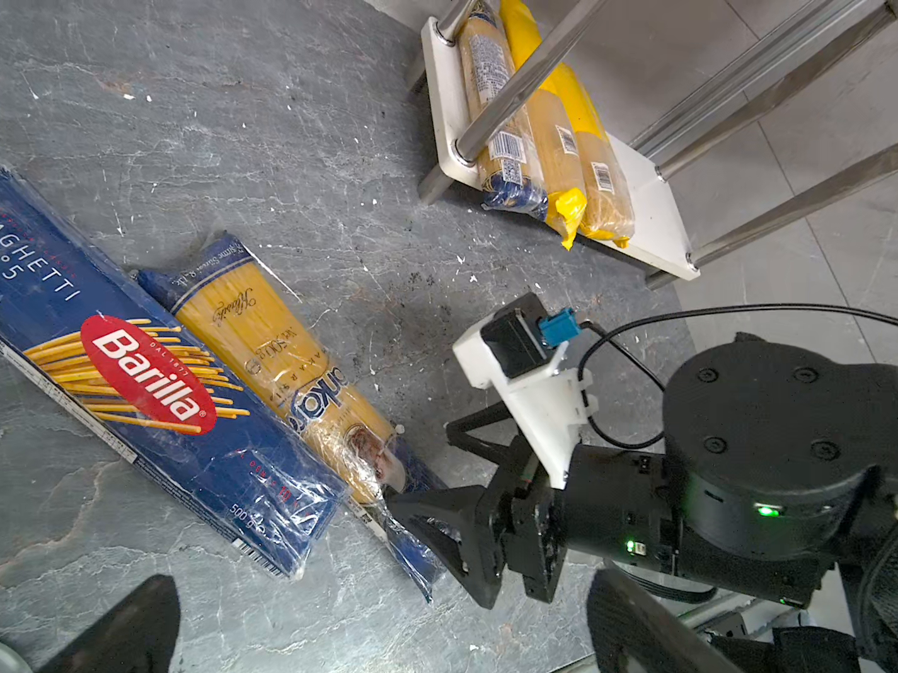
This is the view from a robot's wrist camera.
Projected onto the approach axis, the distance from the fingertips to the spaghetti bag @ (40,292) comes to 15.0cm.
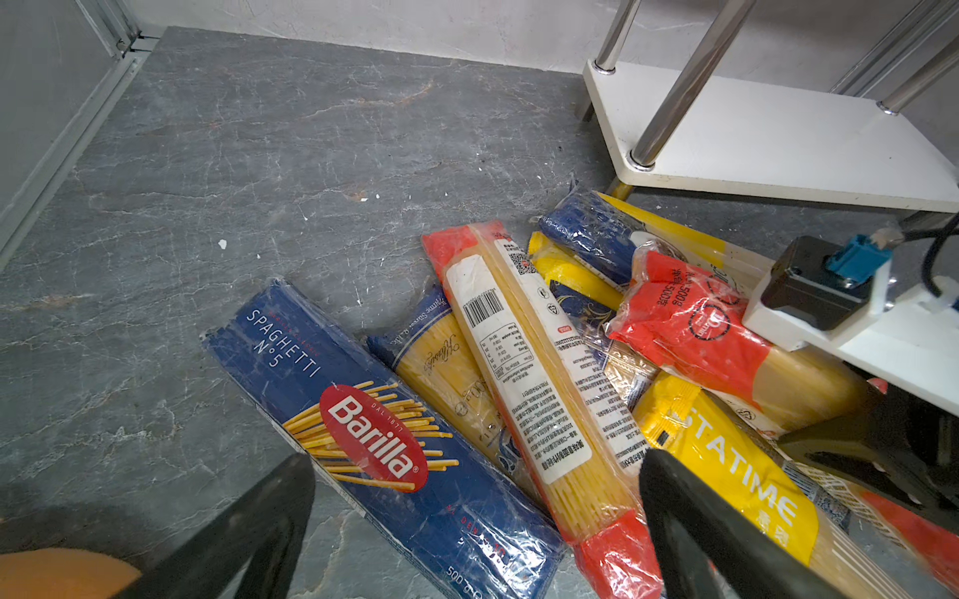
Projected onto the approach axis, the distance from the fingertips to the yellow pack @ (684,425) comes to 11.0cm.
